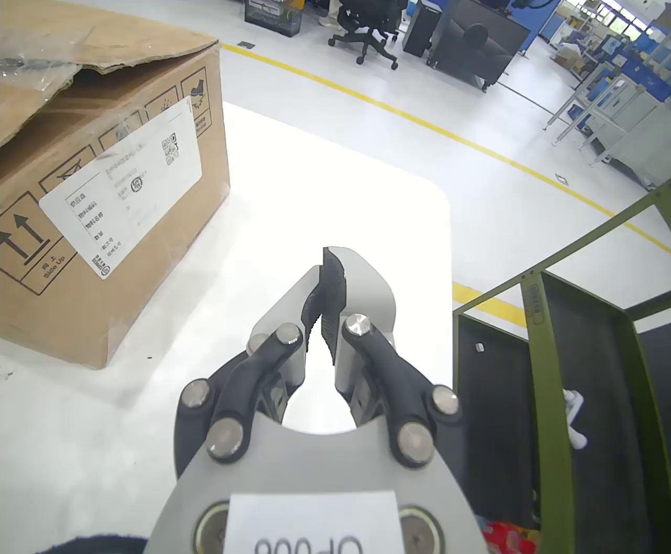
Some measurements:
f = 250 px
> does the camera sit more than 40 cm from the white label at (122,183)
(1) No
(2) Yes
1
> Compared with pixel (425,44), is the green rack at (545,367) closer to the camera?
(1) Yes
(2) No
1
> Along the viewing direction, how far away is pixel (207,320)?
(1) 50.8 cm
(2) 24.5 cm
2
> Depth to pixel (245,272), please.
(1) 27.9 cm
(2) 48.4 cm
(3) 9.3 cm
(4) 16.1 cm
1
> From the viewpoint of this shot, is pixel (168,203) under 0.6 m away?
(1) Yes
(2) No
1
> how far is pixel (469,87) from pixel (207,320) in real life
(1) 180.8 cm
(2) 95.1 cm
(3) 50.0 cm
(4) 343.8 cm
4
